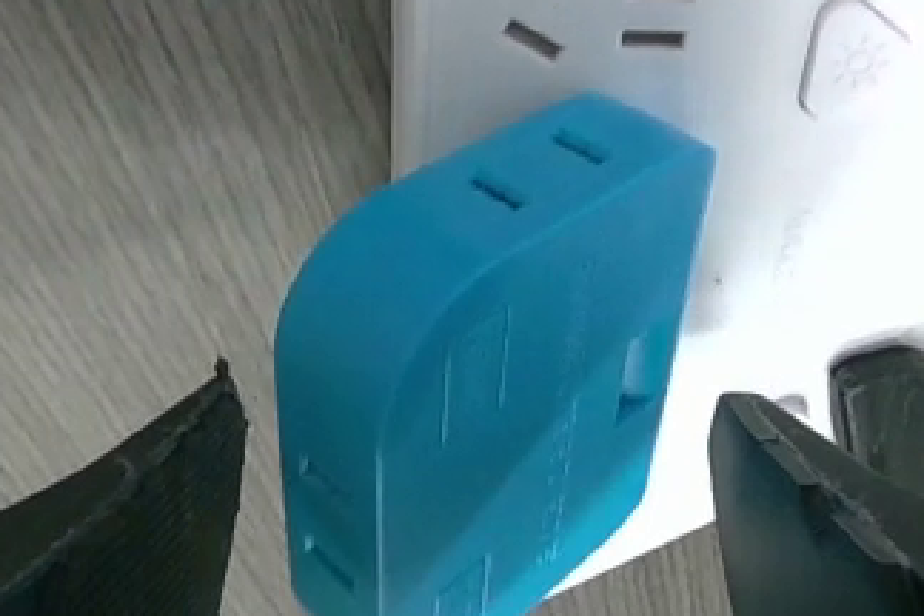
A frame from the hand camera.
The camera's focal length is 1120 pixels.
| gripper-closest of the white triangular socket block seen at (x=908, y=121) and the blue plastic plug seen at (x=494, y=377) | blue plastic plug |
